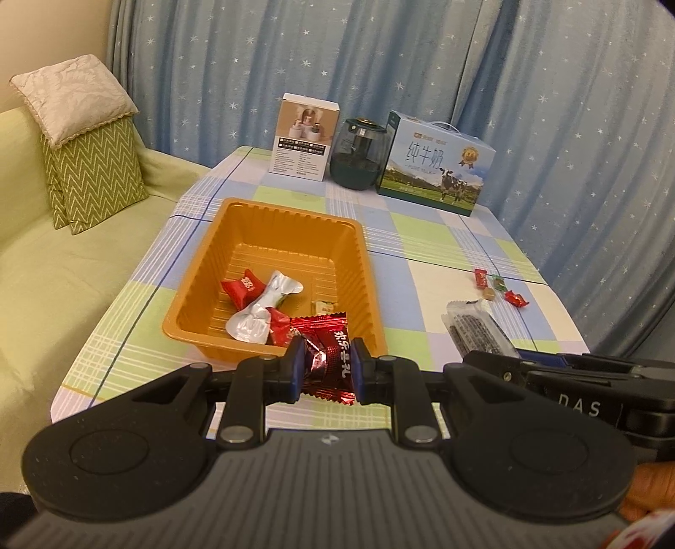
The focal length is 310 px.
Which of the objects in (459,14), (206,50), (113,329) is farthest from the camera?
(206,50)

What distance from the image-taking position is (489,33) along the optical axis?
632 millimetres

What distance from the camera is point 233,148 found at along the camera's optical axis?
3.715 ft

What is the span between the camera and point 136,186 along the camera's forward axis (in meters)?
1.050

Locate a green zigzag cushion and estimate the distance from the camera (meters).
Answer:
(95, 178), 0.870 meters

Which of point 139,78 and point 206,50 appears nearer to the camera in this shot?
point 206,50

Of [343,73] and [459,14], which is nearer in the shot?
[459,14]

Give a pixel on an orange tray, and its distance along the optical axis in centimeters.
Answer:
[295,223], 47.6 centimeters

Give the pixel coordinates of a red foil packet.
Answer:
(327, 359)

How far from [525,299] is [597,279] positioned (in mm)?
799

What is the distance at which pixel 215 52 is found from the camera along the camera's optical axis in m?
0.966

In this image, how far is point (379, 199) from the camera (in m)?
0.745

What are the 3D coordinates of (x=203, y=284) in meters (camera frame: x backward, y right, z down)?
(-0.339, -0.143, 0.019)

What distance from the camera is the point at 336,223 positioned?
0.481 meters

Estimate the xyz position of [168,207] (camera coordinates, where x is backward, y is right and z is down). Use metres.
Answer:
(-1.109, -0.630, -0.236)

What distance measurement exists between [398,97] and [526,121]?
43.1cm

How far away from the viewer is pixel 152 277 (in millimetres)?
380

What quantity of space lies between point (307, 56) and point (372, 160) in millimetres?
501

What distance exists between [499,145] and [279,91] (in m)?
0.764

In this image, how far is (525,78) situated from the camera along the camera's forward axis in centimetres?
69.9
